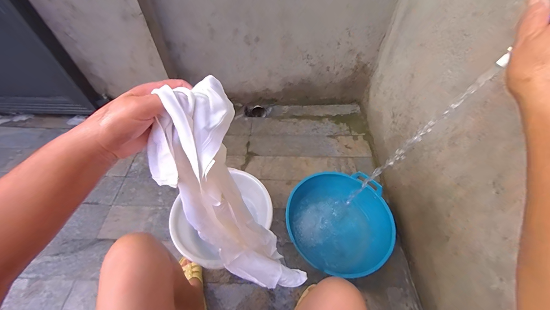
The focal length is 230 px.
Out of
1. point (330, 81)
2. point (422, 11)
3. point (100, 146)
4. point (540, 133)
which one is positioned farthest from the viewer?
point (330, 81)

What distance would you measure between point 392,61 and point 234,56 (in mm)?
779

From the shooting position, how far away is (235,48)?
1.20m

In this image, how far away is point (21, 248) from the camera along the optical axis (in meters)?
0.25

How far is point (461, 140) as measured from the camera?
0.68m

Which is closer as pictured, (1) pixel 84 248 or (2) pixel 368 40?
(1) pixel 84 248

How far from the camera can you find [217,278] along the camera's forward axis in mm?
886

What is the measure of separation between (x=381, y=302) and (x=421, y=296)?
15.0cm

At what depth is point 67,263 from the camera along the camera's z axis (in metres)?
0.91

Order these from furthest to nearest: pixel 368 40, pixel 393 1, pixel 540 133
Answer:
pixel 368 40 > pixel 393 1 > pixel 540 133

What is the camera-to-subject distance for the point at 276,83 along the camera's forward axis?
1.39 meters

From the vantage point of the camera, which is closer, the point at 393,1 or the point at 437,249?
the point at 437,249

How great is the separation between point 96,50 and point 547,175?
149.9cm

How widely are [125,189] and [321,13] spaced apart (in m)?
1.26

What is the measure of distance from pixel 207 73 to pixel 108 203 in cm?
81.3

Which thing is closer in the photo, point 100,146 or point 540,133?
point 540,133

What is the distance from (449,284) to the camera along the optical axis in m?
0.74

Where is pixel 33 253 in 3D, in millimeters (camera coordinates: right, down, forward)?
(-275, 112, 266)

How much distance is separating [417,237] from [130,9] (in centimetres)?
146.7

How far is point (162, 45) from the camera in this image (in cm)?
112.0

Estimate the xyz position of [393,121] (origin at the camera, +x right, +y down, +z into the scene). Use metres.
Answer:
(0.540, -0.152, 1.066)

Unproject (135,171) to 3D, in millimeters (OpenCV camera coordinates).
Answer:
(-711, 86, 1189)

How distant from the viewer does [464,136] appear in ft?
2.18
